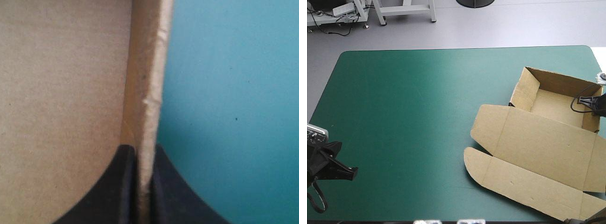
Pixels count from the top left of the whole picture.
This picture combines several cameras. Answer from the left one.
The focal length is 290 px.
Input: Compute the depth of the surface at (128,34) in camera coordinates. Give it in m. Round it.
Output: 0.19m
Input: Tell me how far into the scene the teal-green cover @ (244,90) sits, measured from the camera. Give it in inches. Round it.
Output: 8in
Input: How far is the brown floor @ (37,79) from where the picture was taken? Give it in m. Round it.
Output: 0.19m
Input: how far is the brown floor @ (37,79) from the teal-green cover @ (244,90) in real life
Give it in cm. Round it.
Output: 14cm
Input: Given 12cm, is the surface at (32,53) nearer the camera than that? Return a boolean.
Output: false
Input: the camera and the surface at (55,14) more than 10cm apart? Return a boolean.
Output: true
